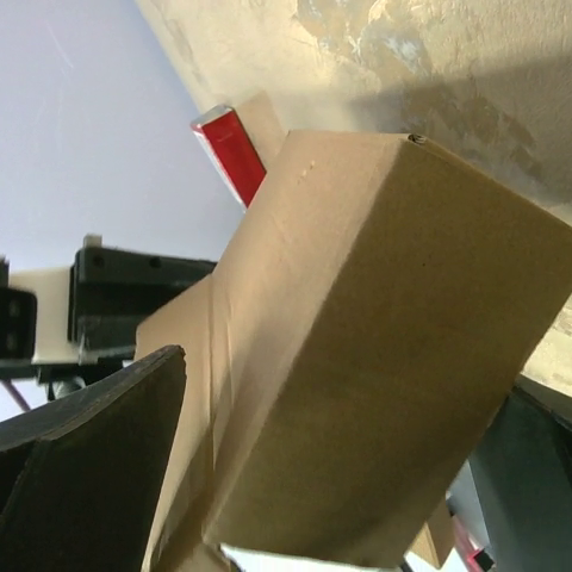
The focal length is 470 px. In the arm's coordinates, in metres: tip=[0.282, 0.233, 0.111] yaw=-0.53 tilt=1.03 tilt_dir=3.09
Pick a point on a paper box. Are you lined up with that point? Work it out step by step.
Paper box: at (379, 298)
Going straight down, the gripper lands at: (553, 191)
Gap right in the image ≈ 0.008 m (measured in the arm's xy plane; from this camera angle, the point appears left of the landing spot)
Gap up in the image ≈ 0.063 m (measured in the arm's xy plane; from this camera angle, the point appears below the landing spot)
Image right, in the arm's axes = (cos(yaw), sin(yaw)) = (cos(-0.53), sin(-0.53)) = (0.863, -0.506)
Image up, in the arm's axes = (-sin(yaw), cos(yaw)) = (0.506, 0.863)
Move = gap right · image right + gap up · image up = 0.008 · (0.863, -0.506) + 0.063 · (0.506, 0.863) = (0.039, 0.050) m
New position = tip + move = (0.282, 0.233) + (0.039, 0.050) = (0.321, 0.283) m
Length of the move = √(0.039² + 0.050²) = 0.063 m
Lined up (within 0.02 m)? 0.063 ≥ 0.02, so no
